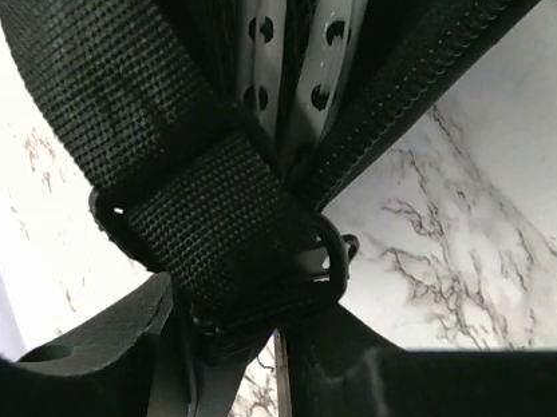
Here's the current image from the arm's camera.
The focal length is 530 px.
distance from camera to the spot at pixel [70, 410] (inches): 1.9
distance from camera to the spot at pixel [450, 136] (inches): 10.3
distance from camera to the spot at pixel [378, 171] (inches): 11.4
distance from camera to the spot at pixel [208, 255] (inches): 3.7
